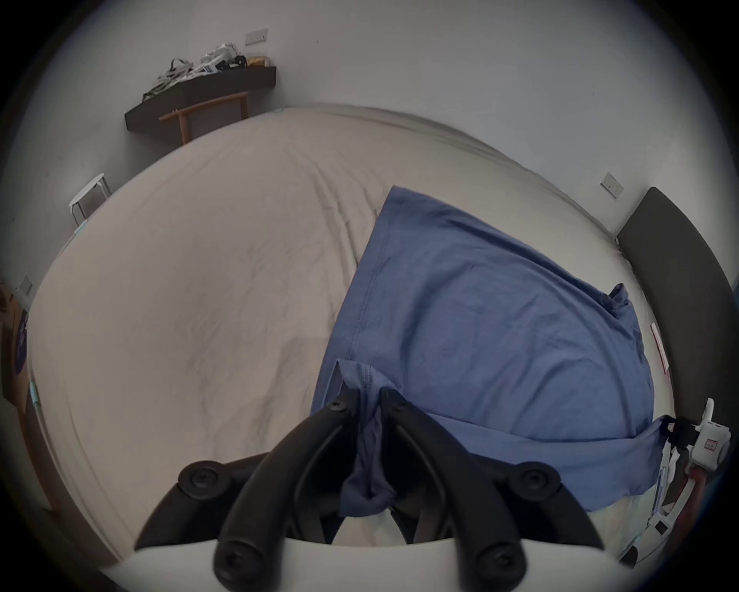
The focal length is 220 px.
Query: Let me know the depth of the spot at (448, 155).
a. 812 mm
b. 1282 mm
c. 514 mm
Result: c
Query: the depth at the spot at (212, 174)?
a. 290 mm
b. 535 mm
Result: a
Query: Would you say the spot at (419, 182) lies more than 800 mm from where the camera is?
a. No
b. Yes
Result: a
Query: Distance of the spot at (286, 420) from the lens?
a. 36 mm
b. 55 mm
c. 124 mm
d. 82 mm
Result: c
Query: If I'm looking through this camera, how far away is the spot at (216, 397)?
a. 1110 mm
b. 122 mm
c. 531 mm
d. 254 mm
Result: b
